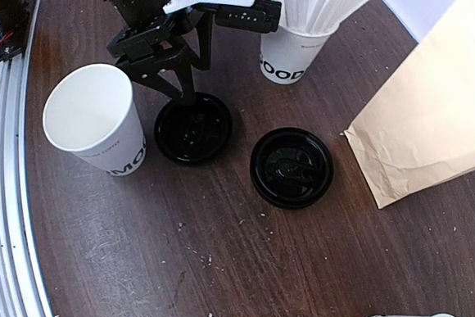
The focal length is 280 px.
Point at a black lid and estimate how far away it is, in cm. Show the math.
Pixel: (291, 163)
Endpoints: (251, 168), (332, 168)
Size in the image = 332 - 251 = 81 px
Actual size ≈ 8.8 cm
Distance = focal length · actual size / size in the image = 280 · 8.8 / 81 = 30.4 cm
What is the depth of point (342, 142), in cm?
34.4
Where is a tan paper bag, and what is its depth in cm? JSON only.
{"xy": [436, 122], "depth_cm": 19.8}
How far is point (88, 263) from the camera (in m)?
0.265
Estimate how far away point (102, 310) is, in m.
0.254
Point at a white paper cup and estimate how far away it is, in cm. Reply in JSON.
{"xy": [91, 119], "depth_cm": 19.5}
